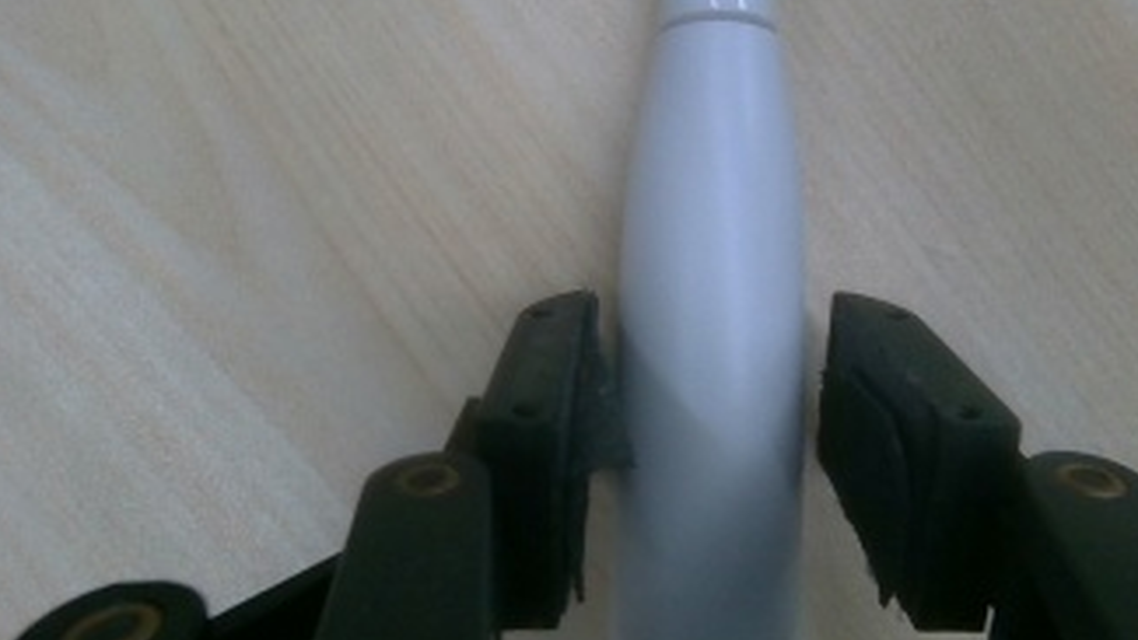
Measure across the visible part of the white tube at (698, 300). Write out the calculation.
Physical size ≈ 2.1 cm
Edge pixels: (620, 299), (799, 302)
Size in pixels = √((799 - 620)² + (302 - 299)²) = 179 px
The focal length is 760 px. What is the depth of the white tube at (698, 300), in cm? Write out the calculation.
Depth = focal length · physical size / size in pixels = 760 · 2.1 / 179 = 8.9 cm
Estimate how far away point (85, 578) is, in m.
0.109
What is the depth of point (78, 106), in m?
0.108
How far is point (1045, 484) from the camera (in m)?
0.065
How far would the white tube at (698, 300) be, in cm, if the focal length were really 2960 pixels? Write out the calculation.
Depth = focal length · physical size / size in pixels = 2960 · 2.1 / 179 = 34.7 cm
